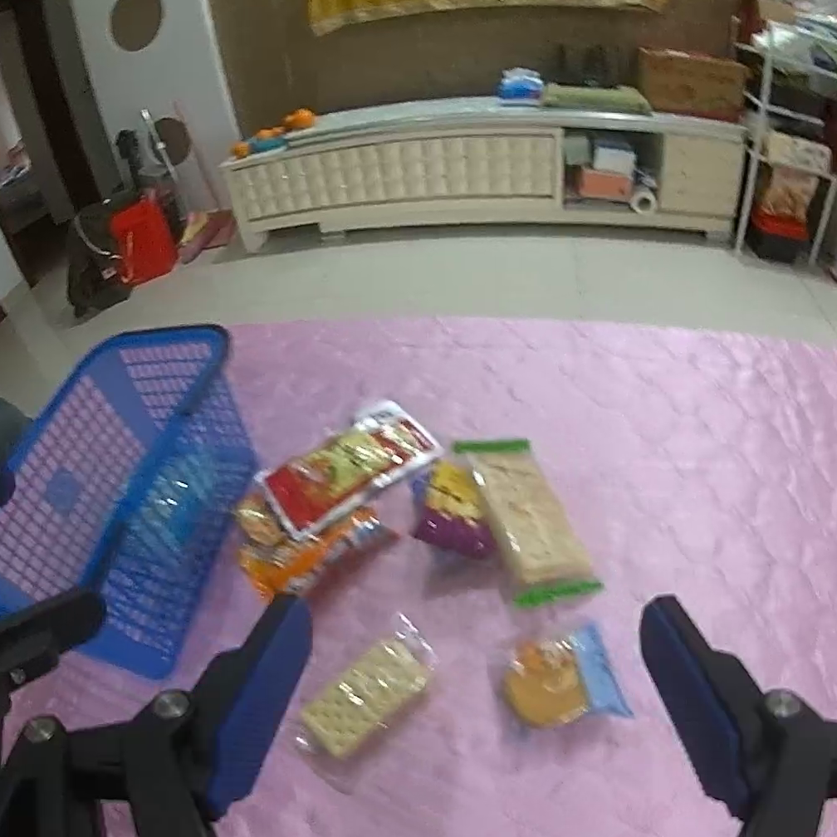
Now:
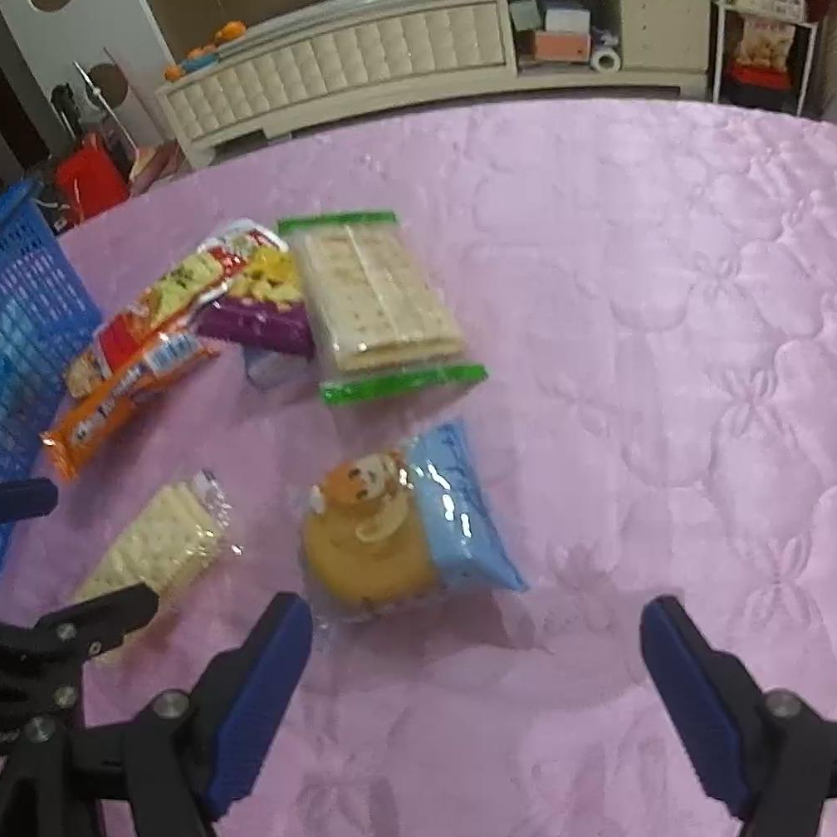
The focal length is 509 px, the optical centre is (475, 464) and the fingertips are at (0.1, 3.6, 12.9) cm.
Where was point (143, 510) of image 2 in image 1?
[363, 654]
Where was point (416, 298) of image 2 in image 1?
[560, 529]
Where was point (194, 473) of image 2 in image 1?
[404, 632]
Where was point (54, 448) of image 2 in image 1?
[266, 592]
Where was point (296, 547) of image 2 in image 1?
[490, 688]
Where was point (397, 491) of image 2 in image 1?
[568, 664]
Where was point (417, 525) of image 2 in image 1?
[582, 685]
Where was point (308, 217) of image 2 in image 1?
[470, 438]
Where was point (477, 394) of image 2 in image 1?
[597, 598]
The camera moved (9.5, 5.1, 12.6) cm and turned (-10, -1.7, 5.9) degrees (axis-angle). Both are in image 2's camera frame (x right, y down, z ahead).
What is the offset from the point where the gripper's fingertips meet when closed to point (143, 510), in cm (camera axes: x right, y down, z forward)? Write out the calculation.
In image 1: (363, 654)
Lens distortion: too large to triangulate
Depth ≈ 18.6 cm
Right of the camera ≈ -14.4 cm
Down from the camera ≈ 2.0 cm
Offset = (right, down, depth) - fingertips = (-14.4, 2.0, 18.6) - (0.1, 3.6, 12.9) = (-14.5, -1.6, 5.7) cm
If I closed now, would that point be between the fingertips? no
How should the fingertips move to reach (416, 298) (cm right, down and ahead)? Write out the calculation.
In image 1: (560, 529)
Lens distortion: small
Corrected for the turn = (560, 529) rotated by (10, 1.7, -5.9) degrees = (577, 430)
Parallax in x = 577 - 416 = 161 px
Pixels from centre = 577 - 475 = 102 px
Depth = (focal length * move right - pixels from centre * move ahead) / parallax = (509 * 9.5 - 102 * 12.6) / 161 = (4835.5 - 1285.2) / 161 = 3550.3 / 161 = 22.1 cm
Right of the camera ≈ -2.7 cm
Down from the camera ≈ -7.5 cm
Offset = (right, down, depth) - fingertips = (-2.7, -7.5, 22.1) - (0.1, 3.6, 12.9) = (-2.8, -11.1, 9.2) cm
If I closed now, would that point be between the fingertips? no
